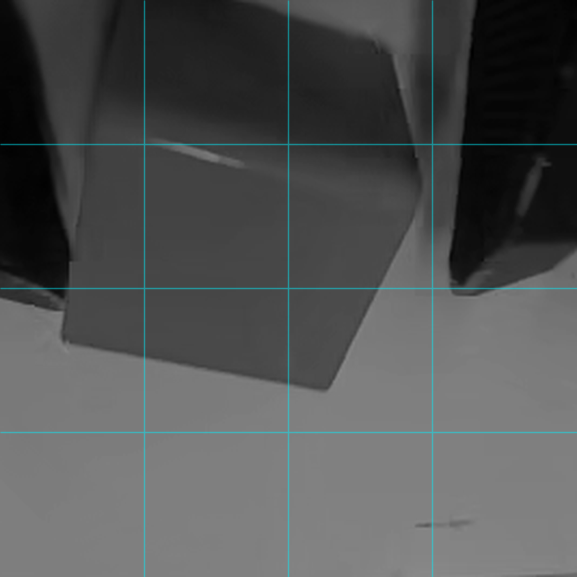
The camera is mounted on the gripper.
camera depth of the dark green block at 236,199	73mm.
